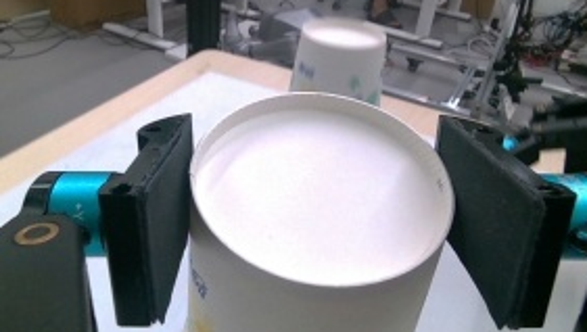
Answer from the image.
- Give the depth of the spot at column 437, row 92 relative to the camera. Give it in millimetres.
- Approx. 2093mm.
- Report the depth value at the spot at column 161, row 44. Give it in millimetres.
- Approx. 2178mm.
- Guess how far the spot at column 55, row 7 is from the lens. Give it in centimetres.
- Approx. 232.9cm.
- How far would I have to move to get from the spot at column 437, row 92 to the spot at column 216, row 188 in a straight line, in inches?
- Approx. 84.2in.
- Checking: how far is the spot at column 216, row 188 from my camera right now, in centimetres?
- Approx. 9.3cm.
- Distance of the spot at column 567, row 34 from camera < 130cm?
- No.
